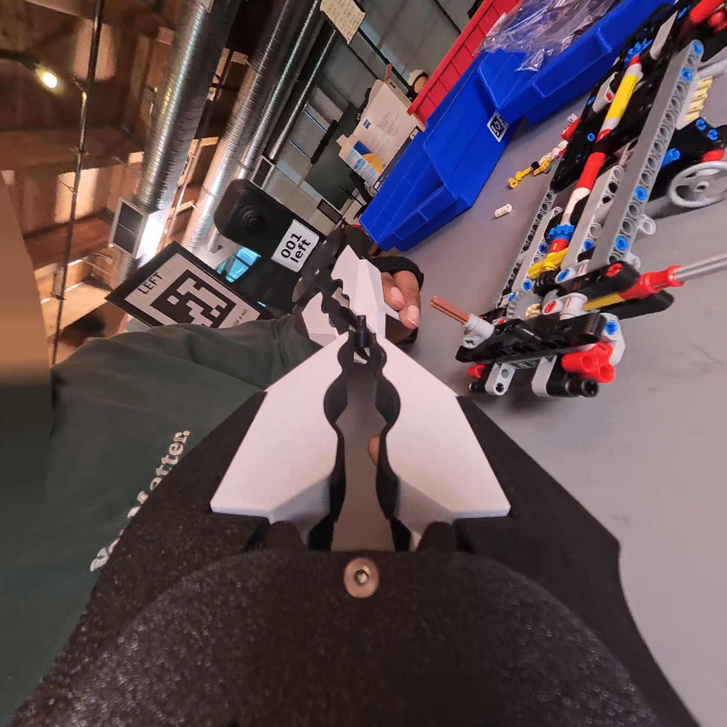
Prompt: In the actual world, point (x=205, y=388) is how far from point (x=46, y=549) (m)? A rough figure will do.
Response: 0.18

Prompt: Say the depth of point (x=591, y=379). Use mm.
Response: 107

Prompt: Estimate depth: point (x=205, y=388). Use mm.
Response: 361

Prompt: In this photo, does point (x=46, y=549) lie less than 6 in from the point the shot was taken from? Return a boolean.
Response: false

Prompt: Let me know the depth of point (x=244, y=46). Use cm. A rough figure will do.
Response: 397

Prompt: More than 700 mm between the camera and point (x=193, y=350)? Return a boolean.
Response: false

